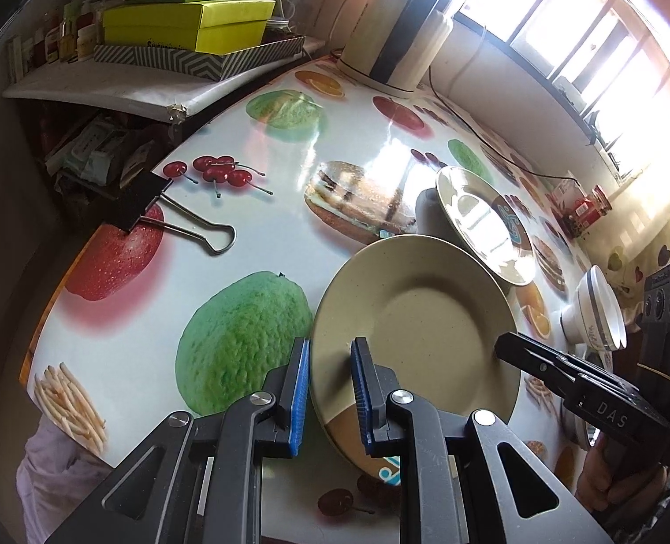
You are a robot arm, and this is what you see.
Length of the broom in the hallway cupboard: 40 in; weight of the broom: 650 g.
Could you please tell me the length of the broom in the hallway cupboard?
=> The broom is 40 in long.
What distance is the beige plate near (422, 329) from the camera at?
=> ~15.1 cm
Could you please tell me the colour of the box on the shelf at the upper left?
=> The box is yellow-green.
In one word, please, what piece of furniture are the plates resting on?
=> Table
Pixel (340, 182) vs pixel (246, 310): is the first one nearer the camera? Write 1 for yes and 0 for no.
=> 0
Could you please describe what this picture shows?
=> A robot-style gripper with two dark jaws reaches towards plates on a table whose covering is printed with pictures of food, with a black clip, cups and a window also in view.
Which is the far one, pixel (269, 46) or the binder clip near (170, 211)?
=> pixel (269, 46)
